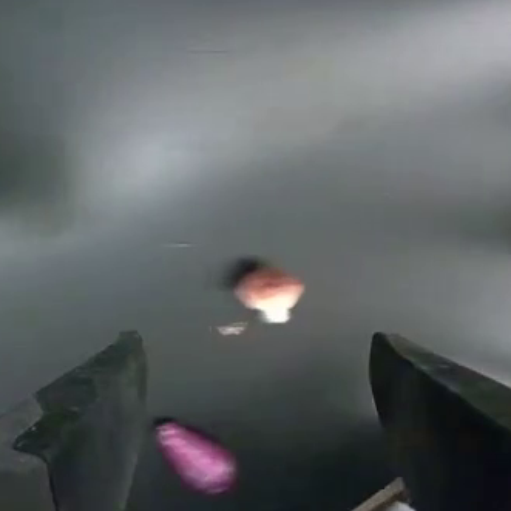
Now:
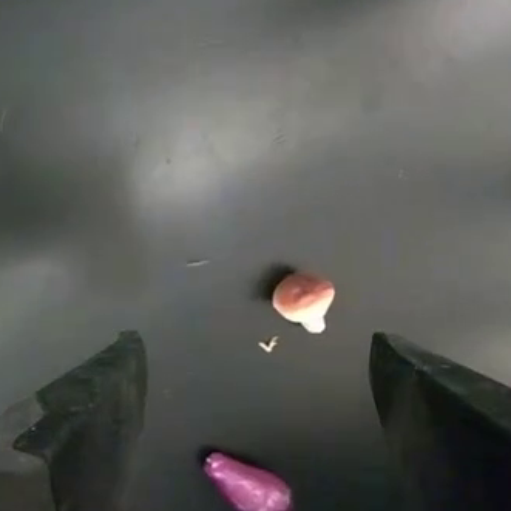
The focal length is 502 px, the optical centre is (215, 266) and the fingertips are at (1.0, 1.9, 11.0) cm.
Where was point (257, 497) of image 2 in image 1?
[204, 466]
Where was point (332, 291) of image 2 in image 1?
[300, 287]
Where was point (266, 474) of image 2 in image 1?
[214, 446]
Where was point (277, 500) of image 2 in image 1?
[222, 470]
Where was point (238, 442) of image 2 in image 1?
[191, 414]
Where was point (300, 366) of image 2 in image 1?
[258, 351]
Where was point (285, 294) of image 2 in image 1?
[250, 285]
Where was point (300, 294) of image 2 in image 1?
[265, 287]
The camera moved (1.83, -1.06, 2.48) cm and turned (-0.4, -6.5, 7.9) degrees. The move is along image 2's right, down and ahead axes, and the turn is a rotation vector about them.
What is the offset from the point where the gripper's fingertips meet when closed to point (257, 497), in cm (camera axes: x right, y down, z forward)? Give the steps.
Same point in image 1: (204, 466)
Lens distortion: small
With the camera's turn undone = (204, 466) rotated by (0.4, 6.5, -7.9) degrees = (288, 459)
Disparity in y = 459 - 497 = -38 px
Pixels from centre = 459 - 266 = 193 px
Depth = (focal length * move down - pixels from centre * move ahead) / disparity = (502 * (-1.06) - 193 * 2.48) / (-38) = (-532.12 - 478.64) / (-38) = -1010.76 / (-38) = 26.6 cm
Right of the camera: about 2.2 cm
Down from the camera: about 12.4 cm
From the fingertips = (right, down, depth) - fingertips = (2.2, 12.4, 26.6) - (1.0, 1.9, 11.0) = (1.2, 10.5, 15.6) cm
Is that point where the fingertips would close? no
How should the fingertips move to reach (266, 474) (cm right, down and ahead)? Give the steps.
Same point in image 1: (214, 446)
Lens distortion: small
With the camera's turn undone = (214, 446) rotated by (0.4, 6.5, -7.9) degrees = (296, 438)
Disparity in y = 438 - 474 = -36 px
Pixels from centre = 438 - 266 = 172 px
Depth = (focal length * move down - pixels from centre * move ahead) / disparity = (502 * (-1.06) - 172 * 2.48) / (-36) = (-532.12 - 426.56) / (-36) = -958.68 / (-36) = 26.6 cm
Right of the camera = (x - centre x) * depth / focal length = (266 - 215) * 26.6 / 502 = 2.7 cm
Down from the camera = (y - centre y) * depth / focal length = (474 - 266) * 26.6 / 502 = 11.0 cm
From the fingertips = (right, down, depth) - fingertips = (2.7, 11.0, 26.6) - (1.0, 1.9, 11.0) = (1.7, 9.1, 15.6) cm
Is that point where the fingertips would close? no
